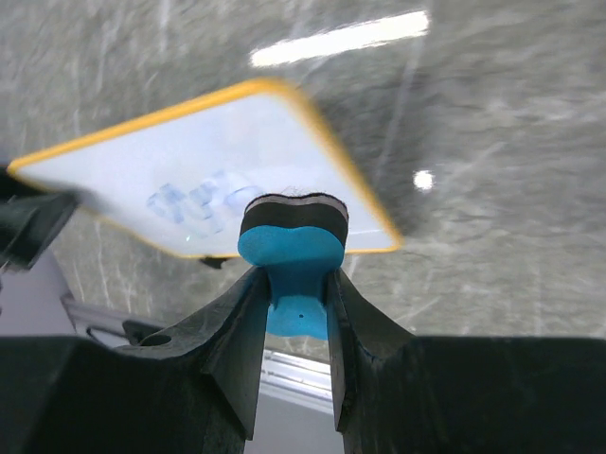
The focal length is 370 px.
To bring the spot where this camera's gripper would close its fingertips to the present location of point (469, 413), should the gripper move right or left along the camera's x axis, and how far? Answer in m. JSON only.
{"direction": "right", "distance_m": 0.018}

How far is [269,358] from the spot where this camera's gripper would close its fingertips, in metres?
0.416

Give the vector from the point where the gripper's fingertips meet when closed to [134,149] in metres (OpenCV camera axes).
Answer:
(-0.115, -0.070, 0.104)

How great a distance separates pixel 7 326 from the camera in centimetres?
68.0

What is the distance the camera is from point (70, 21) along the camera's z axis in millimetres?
434

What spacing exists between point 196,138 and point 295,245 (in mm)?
136

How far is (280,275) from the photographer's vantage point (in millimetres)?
136

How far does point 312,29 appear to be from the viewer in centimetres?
31.1

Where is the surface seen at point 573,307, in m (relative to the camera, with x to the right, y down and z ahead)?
(0.220, 0.069, 0.307)

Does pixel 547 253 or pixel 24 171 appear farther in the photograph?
pixel 24 171

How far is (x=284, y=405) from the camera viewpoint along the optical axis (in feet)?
1.821

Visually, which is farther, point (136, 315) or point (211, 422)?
point (136, 315)

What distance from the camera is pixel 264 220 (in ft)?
0.406

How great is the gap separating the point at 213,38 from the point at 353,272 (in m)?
0.274

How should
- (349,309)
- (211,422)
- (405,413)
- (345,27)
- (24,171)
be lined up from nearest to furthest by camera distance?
(405,413) < (211,422) < (349,309) < (345,27) < (24,171)

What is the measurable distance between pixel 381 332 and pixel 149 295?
603mm

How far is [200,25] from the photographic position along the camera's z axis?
14.10 inches

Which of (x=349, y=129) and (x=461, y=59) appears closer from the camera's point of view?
(x=461, y=59)

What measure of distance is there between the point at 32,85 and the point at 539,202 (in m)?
0.641

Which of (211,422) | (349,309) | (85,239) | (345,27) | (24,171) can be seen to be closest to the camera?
(211,422)

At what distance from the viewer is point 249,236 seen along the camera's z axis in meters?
0.125

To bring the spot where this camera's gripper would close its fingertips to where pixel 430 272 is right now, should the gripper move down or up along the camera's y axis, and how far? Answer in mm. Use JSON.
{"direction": "down", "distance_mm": 27}

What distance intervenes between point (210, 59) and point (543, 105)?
0.972 feet

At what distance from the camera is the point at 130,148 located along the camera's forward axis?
25.3 centimetres

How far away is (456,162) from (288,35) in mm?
181

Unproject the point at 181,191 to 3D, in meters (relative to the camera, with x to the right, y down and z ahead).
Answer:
(-0.102, -0.026, 0.292)

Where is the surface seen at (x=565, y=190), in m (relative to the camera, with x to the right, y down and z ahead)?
(0.191, -0.026, 0.275)
